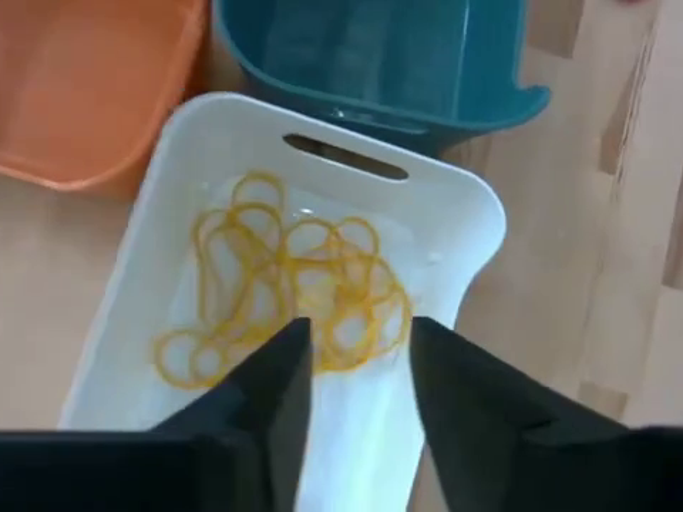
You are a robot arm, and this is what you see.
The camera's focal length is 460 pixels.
In a per-half count of items, which half's total, right or left, does the orange basket at [29, 87] not add to? right
After turning this image 90 degrees to the right, is the white basket at [222, 141] in the top or bottom half? top
